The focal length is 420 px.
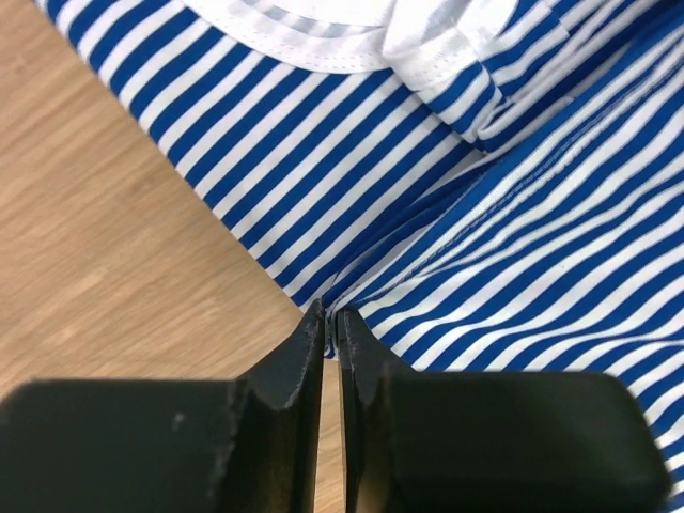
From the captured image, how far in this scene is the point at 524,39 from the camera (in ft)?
0.457

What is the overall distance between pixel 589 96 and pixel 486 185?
4.4 cm

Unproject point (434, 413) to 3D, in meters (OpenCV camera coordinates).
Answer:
(0.007, 0.012, 0.032)

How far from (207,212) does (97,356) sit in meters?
0.080

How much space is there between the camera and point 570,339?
0.158m

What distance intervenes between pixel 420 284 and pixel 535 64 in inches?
3.36

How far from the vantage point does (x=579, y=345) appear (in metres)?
0.159

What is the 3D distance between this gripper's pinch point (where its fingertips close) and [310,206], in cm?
3.9

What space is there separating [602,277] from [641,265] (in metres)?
0.015

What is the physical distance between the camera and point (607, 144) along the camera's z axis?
0.467ft

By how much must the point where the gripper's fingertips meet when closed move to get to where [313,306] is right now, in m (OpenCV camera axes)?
(-0.006, -0.003, -0.012)

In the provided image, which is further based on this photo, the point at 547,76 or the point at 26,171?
the point at 26,171

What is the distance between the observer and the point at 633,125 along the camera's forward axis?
14.1cm

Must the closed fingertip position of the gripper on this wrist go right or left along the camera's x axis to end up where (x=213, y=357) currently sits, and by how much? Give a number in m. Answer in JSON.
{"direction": "left", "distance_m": 0.050}

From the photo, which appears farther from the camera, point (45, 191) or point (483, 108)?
point (45, 191)

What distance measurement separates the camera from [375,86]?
14.8 cm

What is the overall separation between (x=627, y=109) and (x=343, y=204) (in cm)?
10.2

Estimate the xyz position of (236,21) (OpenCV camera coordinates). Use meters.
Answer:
(-0.037, -0.083, 0.145)

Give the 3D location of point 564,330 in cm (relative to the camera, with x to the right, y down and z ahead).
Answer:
(8.4, 2.7, 15.8)

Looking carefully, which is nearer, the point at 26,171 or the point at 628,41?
the point at 628,41

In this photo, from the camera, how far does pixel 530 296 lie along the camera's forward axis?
154 mm

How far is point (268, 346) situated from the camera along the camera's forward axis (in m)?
0.171

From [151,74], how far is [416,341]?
5.40 inches

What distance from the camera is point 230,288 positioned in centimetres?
16.7

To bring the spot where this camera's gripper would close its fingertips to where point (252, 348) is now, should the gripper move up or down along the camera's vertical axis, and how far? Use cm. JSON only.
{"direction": "down", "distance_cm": 1.9}
